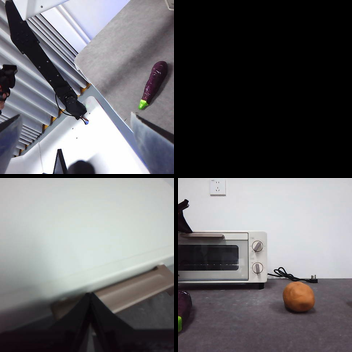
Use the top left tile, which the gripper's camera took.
- side shift to align with the eggplant at [154, 82]: 229 millimetres to the right
- the eggplant at [154, 82] depth from viewpoint: 493 millimetres
